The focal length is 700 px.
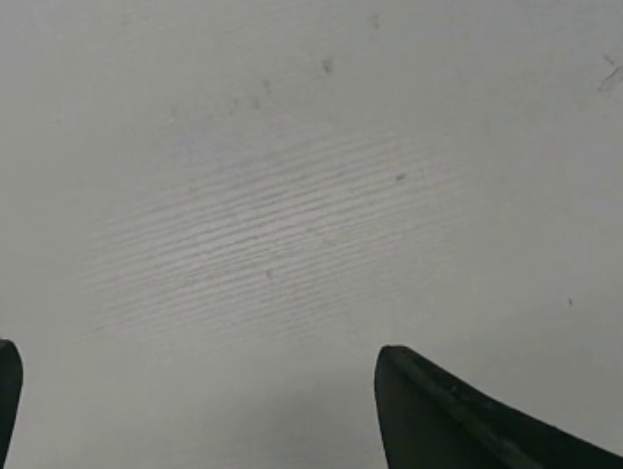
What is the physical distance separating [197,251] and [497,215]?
0.450ft

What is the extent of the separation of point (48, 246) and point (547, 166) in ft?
0.770

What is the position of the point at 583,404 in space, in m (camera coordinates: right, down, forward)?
(0.118, 0.075, 0.315)

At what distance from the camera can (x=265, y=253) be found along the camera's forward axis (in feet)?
1.063

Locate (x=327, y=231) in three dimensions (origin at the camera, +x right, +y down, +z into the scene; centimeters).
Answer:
(0.7, -0.1, 32.5)

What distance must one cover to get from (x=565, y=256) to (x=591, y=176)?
0.123ft

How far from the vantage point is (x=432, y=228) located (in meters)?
0.324

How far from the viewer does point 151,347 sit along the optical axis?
31.9 cm

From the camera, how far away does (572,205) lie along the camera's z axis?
12.80 inches

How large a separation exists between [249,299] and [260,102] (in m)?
0.093

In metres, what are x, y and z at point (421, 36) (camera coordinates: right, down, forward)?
(0.049, -0.091, 0.335)

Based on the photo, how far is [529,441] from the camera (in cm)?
9.4

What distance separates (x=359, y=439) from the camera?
314 mm

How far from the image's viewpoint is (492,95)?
1.086 ft

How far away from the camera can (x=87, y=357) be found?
1.047 feet

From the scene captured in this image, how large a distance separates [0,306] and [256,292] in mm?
126

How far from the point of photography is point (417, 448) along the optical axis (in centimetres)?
12.3

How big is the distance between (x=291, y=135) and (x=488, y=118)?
0.292 ft
